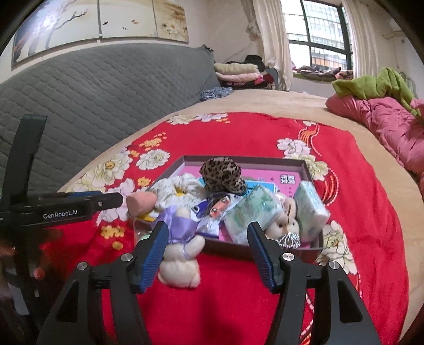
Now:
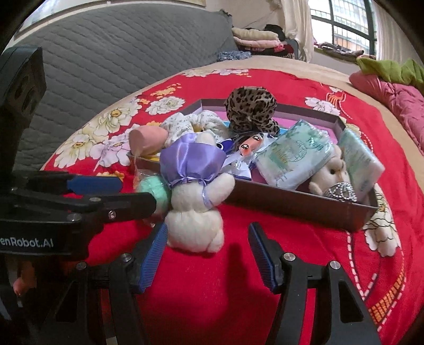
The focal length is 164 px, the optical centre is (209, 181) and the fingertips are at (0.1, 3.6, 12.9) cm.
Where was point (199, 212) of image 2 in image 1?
[182, 262]
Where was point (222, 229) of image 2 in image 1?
[199, 272]
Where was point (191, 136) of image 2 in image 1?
[173, 208]
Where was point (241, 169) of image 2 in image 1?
[211, 229]
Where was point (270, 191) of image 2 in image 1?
[230, 245]
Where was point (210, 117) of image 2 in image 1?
[190, 180]
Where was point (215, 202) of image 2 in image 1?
[192, 256]
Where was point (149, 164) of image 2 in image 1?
[144, 225]
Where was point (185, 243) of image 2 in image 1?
[174, 281]
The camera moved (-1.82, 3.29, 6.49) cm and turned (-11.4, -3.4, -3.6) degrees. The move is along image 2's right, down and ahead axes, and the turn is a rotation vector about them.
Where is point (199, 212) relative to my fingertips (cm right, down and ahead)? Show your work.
Same point in image 1: (182, 262)
Lens distortion: too large to triangulate
Depth ≈ 12.8 cm
Right of the camera = (x − centre x) × depth ÷ focal length = (199 − 209) × 12.8 ÷ 164 = -0.8 cm
Down from the camera = (y − centre y) × depth ÷ focal length = (212 − 181) × 12.8 ÷ 164 = 2.4 cm
From the fingertips = (right, down, depth) − fingertips = (-0.8, 2.4, 12.8) − (0.1, 3.6, 12.9) = (-0.9, -1.2, -0.1) cm
Would closing now pinch that exact spot? maybe
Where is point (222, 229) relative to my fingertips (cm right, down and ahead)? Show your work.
Same point in image 1: (199, 272)
Lens distortion: too large to triangulate
Depth ≈ 12.9 cm
Right of the camera = (x − centre x) × depth ÷ focal length = (222 − 209) × 12.9 ÷ 164 = 1.0 cm
Down from the camera = (y − centre y) × depth ÷ focal length = (229 − 181) × 12.9 ÷ 164 = 3.8 cm
From the fingertips = (right, down, depth) − fingertips = (1.0, 3.8, 12.9) − (0.1, 3.6, 12.9) = (0.9, 0.2, 0.0) cm
Would closing now pinch that exact spot? yes
